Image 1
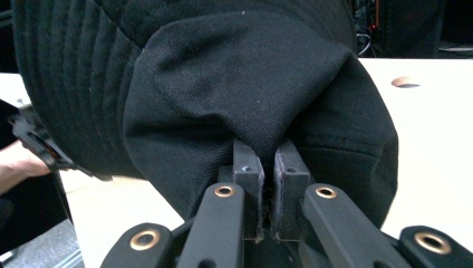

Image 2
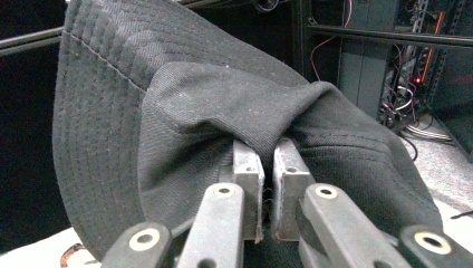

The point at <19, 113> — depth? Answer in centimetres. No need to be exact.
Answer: 89
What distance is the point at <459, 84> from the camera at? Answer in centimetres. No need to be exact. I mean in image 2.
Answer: 131
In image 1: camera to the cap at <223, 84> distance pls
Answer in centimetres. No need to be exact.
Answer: 9
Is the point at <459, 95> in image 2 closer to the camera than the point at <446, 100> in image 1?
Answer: No
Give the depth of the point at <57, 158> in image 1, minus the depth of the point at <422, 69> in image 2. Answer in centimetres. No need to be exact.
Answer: -125
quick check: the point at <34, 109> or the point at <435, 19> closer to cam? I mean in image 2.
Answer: point at <34, 109>
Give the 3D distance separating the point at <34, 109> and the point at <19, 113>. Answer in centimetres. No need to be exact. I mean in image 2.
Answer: 5
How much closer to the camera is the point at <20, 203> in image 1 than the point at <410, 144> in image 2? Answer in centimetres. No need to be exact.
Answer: 46
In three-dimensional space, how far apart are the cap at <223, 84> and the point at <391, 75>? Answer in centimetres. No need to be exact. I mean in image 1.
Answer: 45
